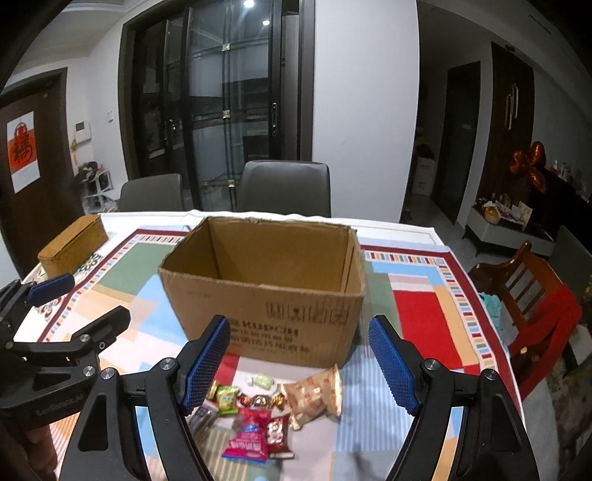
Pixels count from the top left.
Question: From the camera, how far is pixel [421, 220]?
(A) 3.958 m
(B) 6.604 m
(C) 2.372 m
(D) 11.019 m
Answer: C

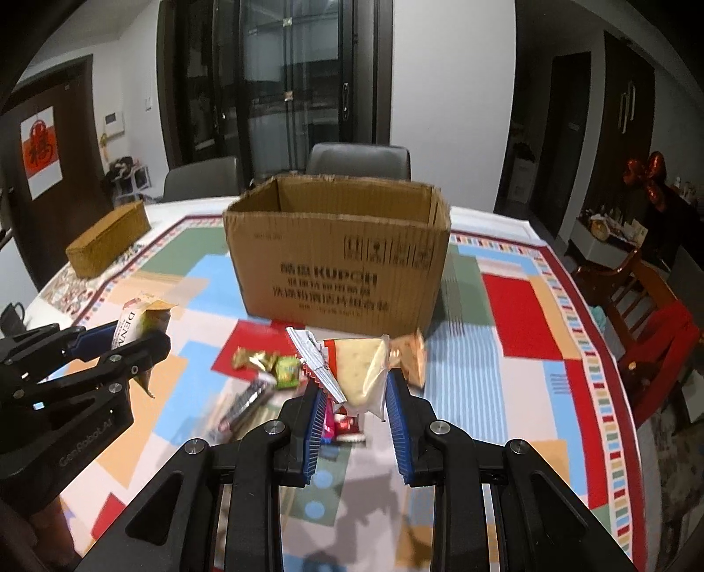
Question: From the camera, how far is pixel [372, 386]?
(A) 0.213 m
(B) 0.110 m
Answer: B

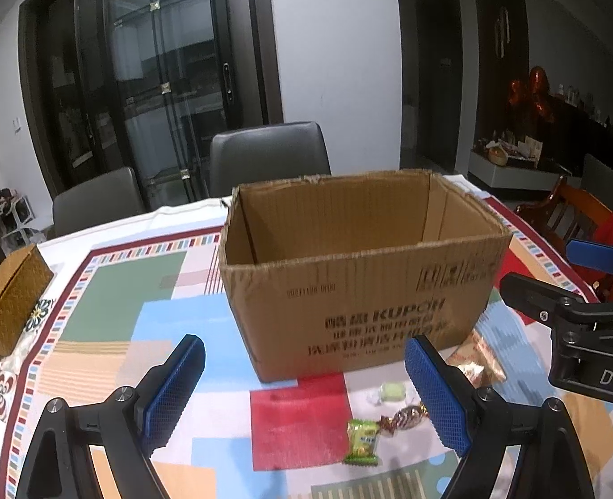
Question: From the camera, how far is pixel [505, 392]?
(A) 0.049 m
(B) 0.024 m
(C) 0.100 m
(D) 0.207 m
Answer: D

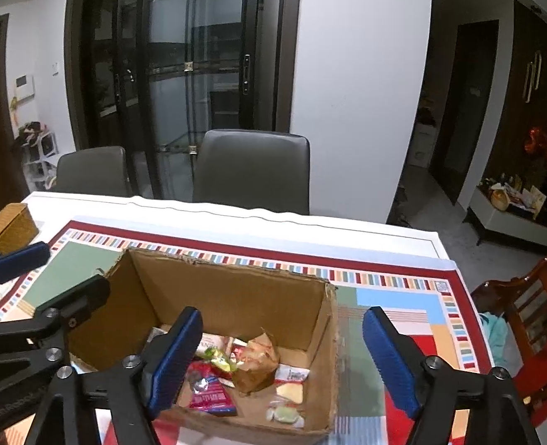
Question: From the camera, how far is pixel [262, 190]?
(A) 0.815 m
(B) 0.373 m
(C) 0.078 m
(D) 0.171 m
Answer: A

